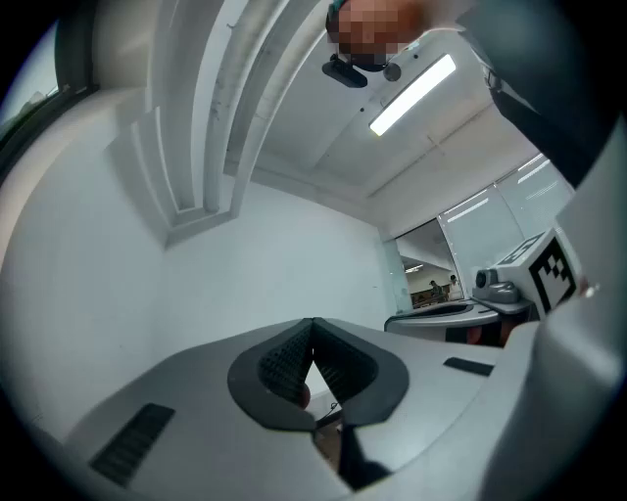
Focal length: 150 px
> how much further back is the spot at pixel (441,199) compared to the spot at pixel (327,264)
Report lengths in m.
0.27
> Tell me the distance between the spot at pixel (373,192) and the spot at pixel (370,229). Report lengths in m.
0.99
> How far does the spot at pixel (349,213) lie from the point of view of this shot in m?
2.18
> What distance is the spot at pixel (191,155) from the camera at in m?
0.67
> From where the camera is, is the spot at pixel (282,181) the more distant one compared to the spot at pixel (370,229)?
No
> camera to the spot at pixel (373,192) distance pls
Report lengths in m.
2.74
